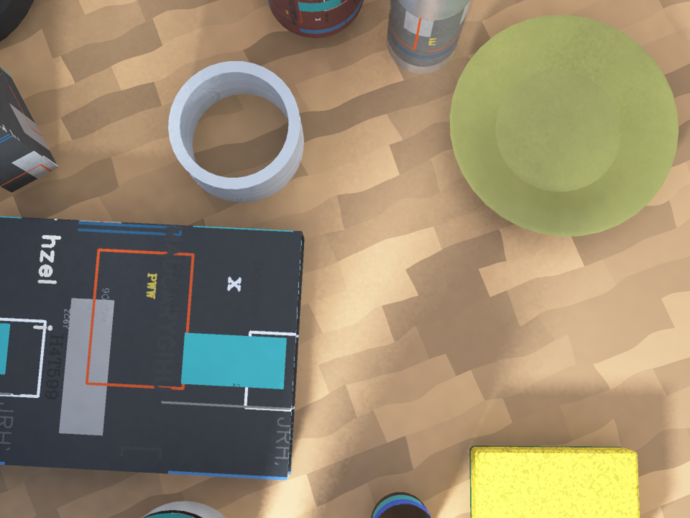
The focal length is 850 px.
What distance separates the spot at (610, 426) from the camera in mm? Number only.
609
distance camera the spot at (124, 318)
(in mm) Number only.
589
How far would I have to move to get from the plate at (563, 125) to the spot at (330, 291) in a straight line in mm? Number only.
213
